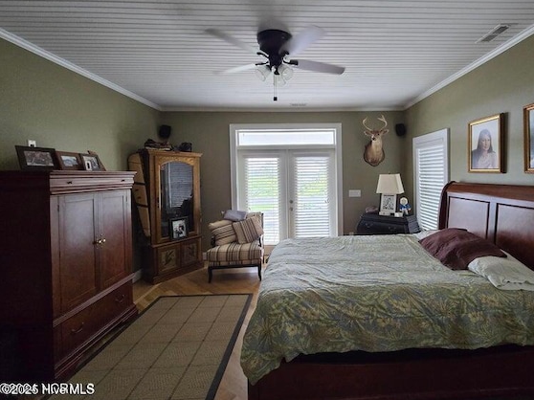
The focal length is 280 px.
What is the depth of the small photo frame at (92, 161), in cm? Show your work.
Edges: (79, 153), (105, 170)
Actual size ≈ 30.7 cm
Size in the image = √((105 - 79)² + (170 - 153)²) = 31 px
Depth = focal length · actual size / size in the image = 280 · 30.7 / 31 = 277.3 cm
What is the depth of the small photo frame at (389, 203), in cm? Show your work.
Edges: (388, 194), (388, 215)
Actual size ≈ 33.3 cm
Size in the image = 215 - 194 = 21 px
Depth = focal length · actual size / size in the image = 280 · 33.3 / 21 = 444.0 cm
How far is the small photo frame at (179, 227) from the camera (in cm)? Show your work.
Edges: (178, 217), (178, 239)
Actual size ≈ 31.8 cm
Size in the image = 239 - 217 = 22 px
Depth = focal length · actual size / size in the image = 280 · 31.8 / 22 = 404.7 cm
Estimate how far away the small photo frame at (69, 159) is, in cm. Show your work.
Edges: (55, 151), (84, 169)
Actual size ≈ 31.2 cm
Size in the image = √((84 - 55)² + (169 - 151)²) = 34 px
Depth = focal length · actual size / size in the image = 280 · 31.2 / 34 = 256.9 cm
